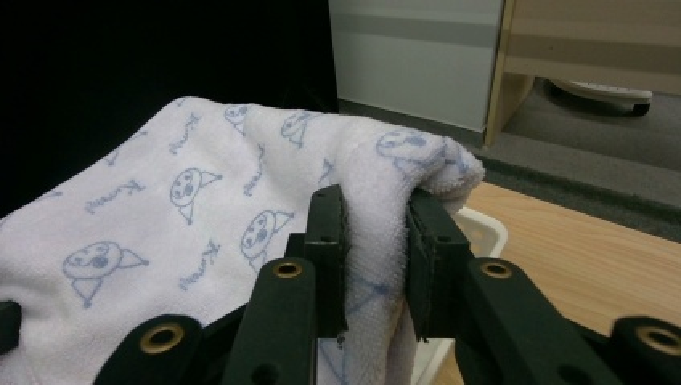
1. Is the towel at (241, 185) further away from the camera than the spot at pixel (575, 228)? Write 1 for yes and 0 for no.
0
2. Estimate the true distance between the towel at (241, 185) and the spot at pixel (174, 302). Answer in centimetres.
5.8 centimetres.
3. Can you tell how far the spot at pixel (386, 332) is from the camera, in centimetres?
8.6 centimetres.
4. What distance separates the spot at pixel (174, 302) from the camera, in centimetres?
12.3 centimetres.
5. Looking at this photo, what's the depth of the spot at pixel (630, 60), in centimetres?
100.5 centimetres.
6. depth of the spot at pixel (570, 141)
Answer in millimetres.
1352 millimetres.
